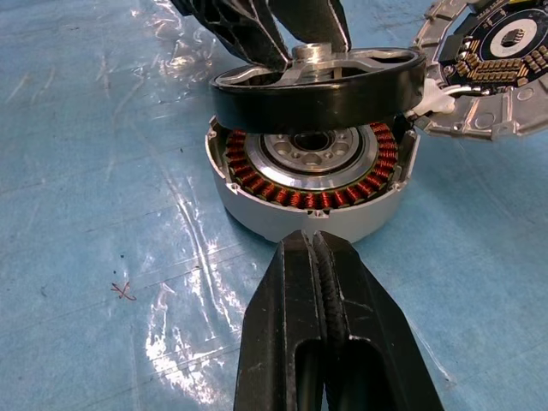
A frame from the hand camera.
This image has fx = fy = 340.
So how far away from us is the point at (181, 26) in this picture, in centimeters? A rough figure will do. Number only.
28
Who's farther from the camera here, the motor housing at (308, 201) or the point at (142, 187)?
point at (142, 187)
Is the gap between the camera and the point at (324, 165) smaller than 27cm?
yep
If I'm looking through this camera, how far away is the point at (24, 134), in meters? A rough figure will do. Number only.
0.21
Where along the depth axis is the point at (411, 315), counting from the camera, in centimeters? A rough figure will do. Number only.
14
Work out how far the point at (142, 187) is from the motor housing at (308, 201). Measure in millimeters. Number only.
95
